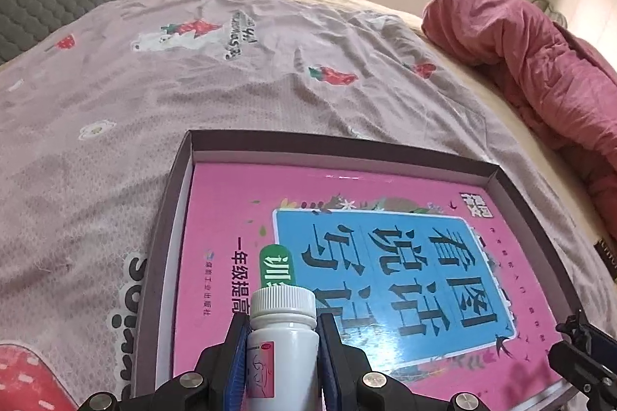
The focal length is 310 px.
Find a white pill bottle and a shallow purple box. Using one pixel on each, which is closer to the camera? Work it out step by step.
White pill bottle: pixel (283, 361), depth: about 9.5 cm
Shallow purple box: pixel (173, 221), depth: about 16.9 cm
Depths: 9.5 < 16.9
Answer: white pill bottle
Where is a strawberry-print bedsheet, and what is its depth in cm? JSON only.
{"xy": [45, 152], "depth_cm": 19.8}
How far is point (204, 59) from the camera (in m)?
0.344
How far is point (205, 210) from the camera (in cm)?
19.6
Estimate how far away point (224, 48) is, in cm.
37.8
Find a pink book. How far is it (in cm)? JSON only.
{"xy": [341, 260], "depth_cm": 18.8}
